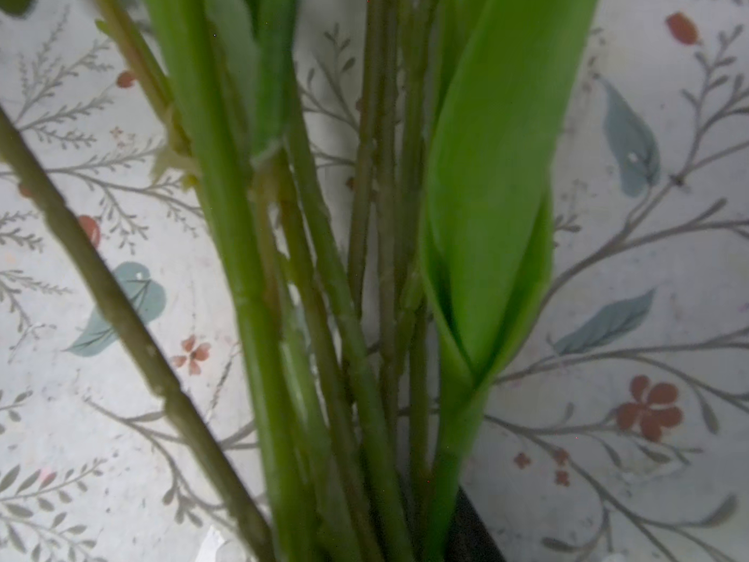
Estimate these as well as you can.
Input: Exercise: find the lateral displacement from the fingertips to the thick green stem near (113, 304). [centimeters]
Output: left: 7.9
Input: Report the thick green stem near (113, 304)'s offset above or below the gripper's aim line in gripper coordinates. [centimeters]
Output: up: 3.6
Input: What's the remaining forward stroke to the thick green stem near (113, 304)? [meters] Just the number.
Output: 0.034
